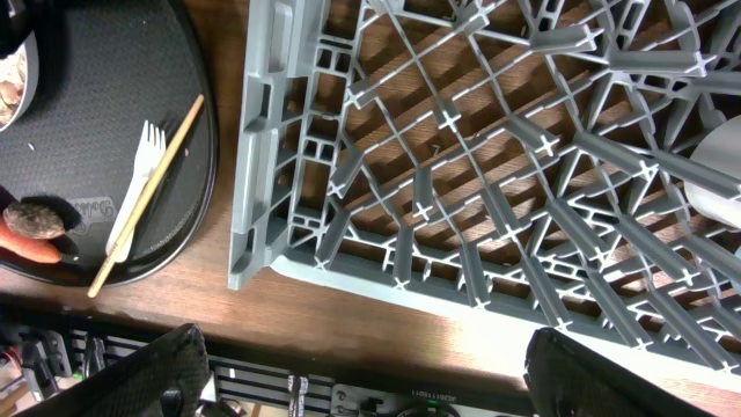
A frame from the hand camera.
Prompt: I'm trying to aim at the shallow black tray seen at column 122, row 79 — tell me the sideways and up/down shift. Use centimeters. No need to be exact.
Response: left 21 centimetres; up 4 centimetres

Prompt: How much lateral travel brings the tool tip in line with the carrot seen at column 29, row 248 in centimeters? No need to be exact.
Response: left 34 centimetres

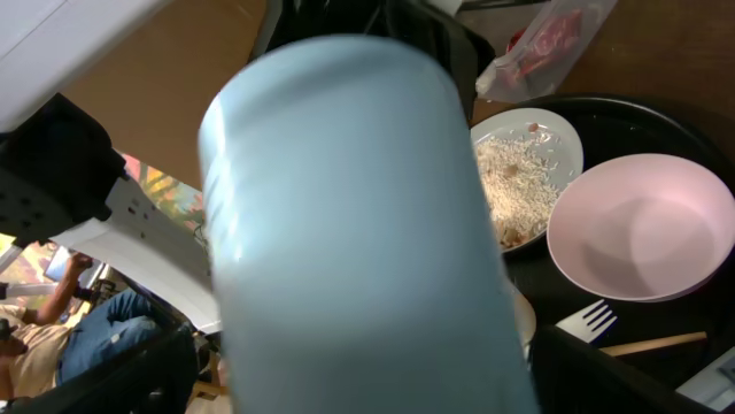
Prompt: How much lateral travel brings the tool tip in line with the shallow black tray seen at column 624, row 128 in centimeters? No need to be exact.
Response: right 25 centimetres

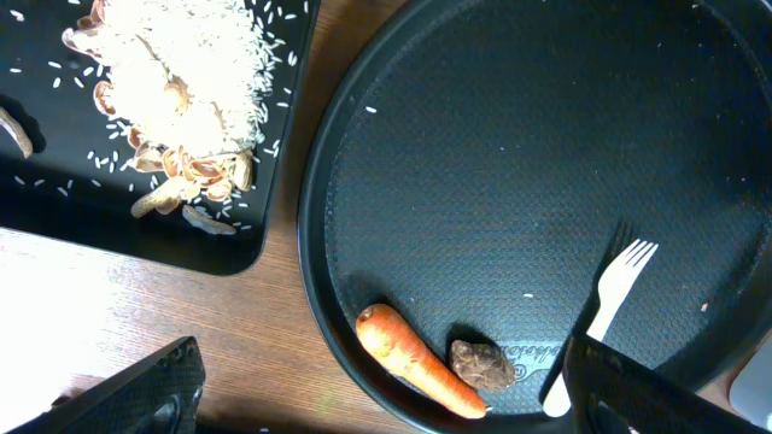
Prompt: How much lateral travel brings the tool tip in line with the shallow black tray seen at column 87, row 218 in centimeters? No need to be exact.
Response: left 19 centimetres

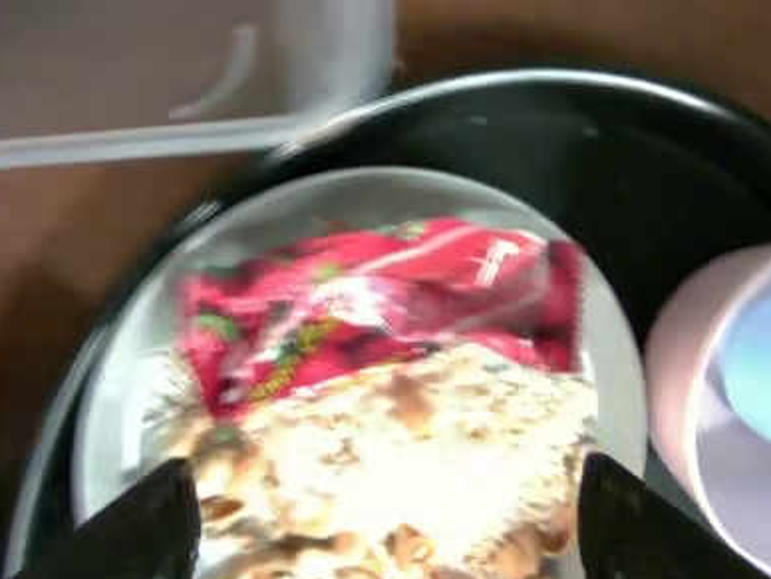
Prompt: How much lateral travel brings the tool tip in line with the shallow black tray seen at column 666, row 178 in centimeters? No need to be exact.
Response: right 11 centimetres

